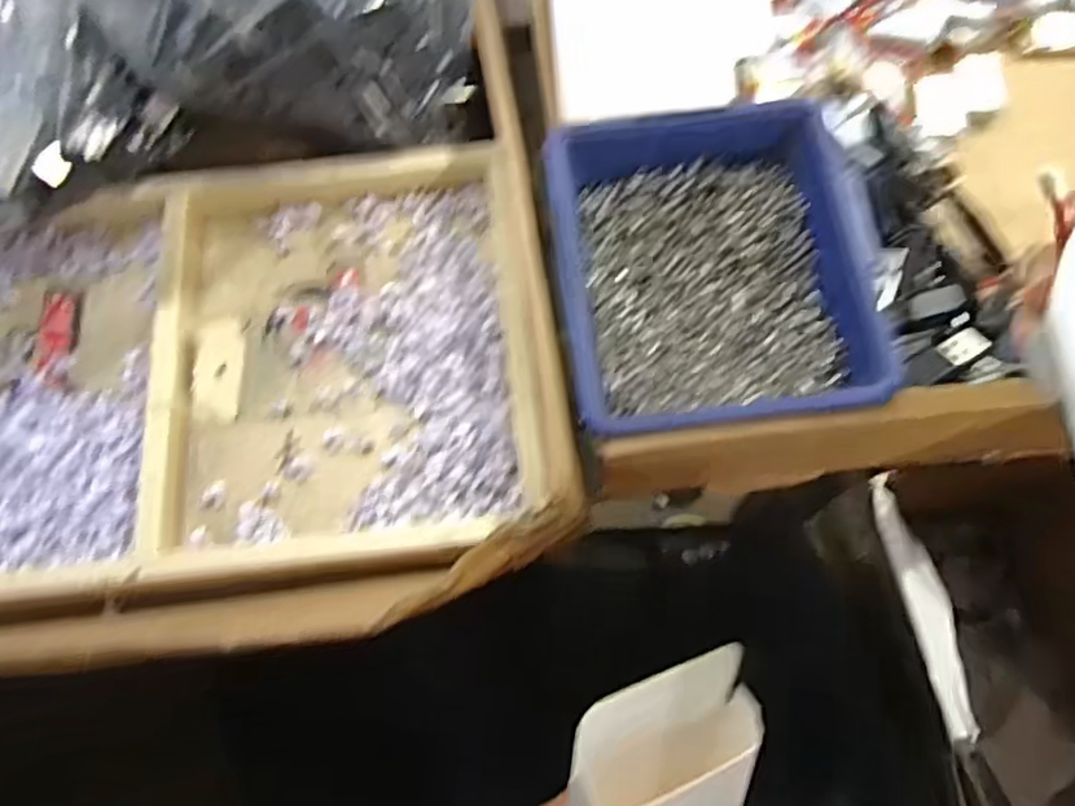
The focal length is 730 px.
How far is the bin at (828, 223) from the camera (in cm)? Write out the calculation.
Opposite edges: (557, 284), (879, 245)
Physical size ≈ 14.0 cm
Size in pixels = √((879 - 557)² + (284 - 245)²) = 324 px
Distance = focal length · physical size / size in pixels = 730 · 14.0 / 324 = 31.5 cm
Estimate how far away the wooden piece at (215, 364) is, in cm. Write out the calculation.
Opposite edges: (226, 317), (213, 421)
Physical size ≈ 4.9 cm
Size in pixels = √((226 - 213)² + (421 - 317)²) = 105 px
Distance = focal length · physical size / size in pixels = 730 · 4.9 / 105 = 34.1 cm
